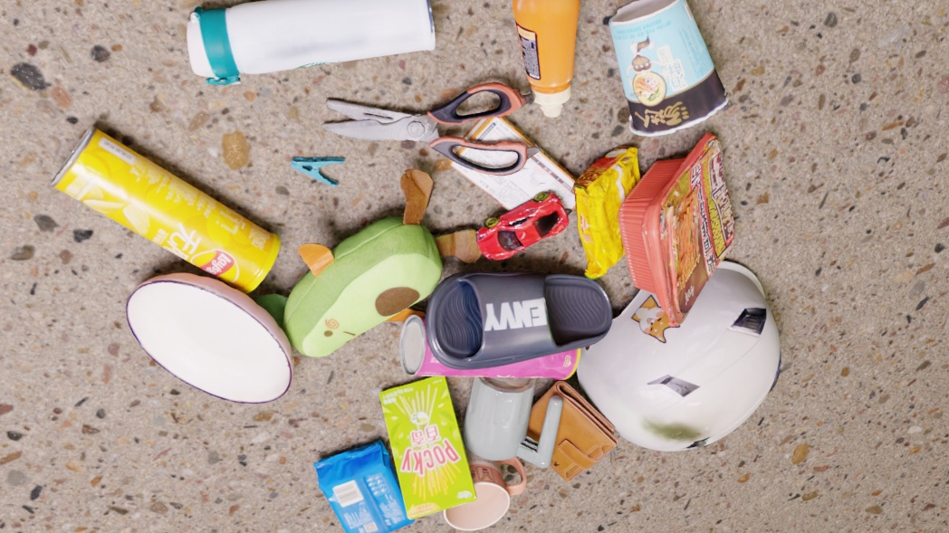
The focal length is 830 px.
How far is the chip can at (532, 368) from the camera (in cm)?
97.9
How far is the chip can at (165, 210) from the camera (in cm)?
83.1
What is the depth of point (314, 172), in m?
0.867
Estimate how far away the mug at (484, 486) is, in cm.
107.9
